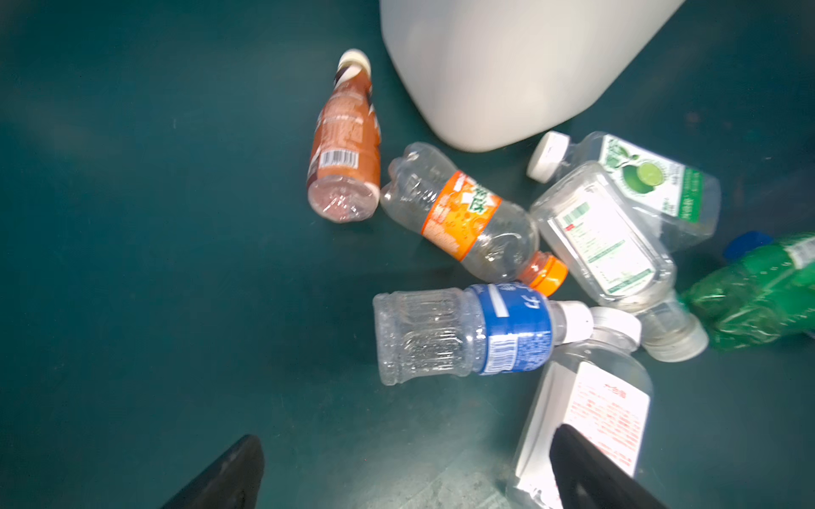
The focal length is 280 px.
lateral move to align with the blue-labelled bottle located at (485, 329)	right: 55 mm
the white-capped bottle located at (621, 264) horizontal offset from tool tip	right: 164 mm
forward reach from the fingertips to the white-capped bottle located at (621, 264)	125 mm
measured depth of the orange cap	216 mm
sideways move to the orange cap	right: 111 mm
